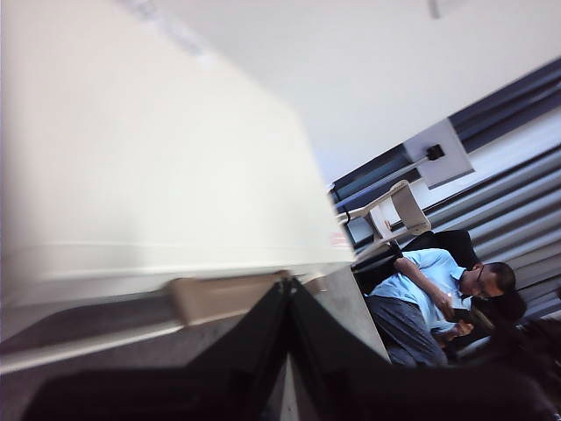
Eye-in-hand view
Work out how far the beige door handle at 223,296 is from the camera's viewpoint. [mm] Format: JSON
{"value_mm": 238}
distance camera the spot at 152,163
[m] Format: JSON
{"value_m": 0.223}
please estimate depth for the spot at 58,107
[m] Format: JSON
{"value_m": 0.186}
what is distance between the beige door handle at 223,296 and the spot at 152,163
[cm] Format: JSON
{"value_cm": 8.8}
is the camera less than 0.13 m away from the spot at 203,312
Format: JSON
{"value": false}
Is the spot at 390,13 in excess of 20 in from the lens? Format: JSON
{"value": true}
